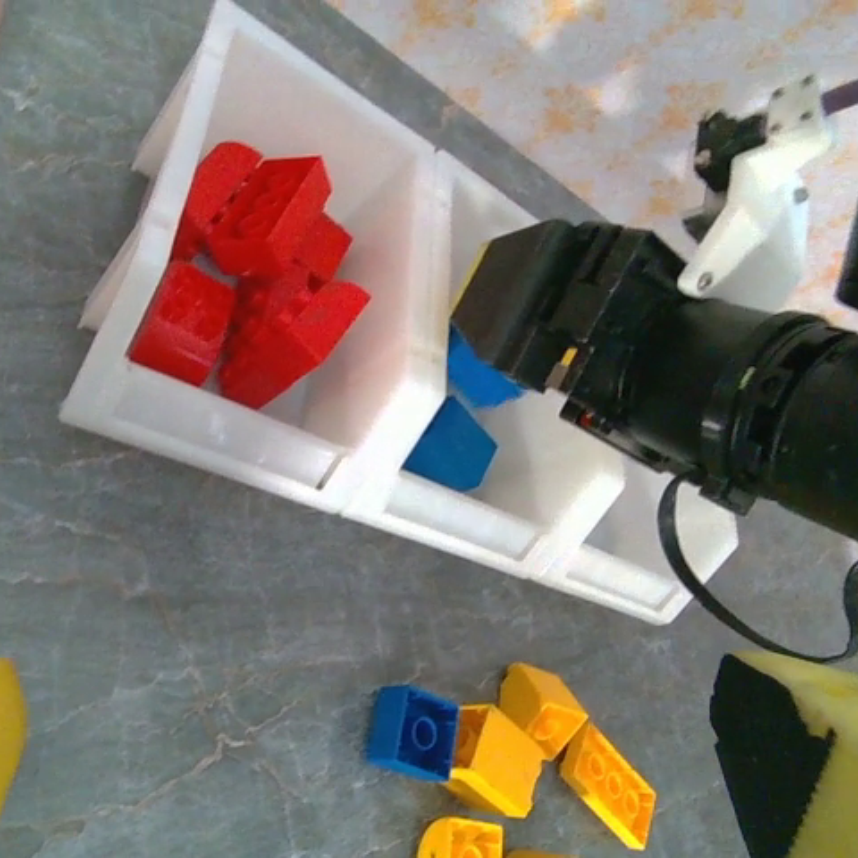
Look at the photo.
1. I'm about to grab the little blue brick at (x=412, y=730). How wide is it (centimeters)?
3.8 cm.
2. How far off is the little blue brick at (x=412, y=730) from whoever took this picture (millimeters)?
295 mm.
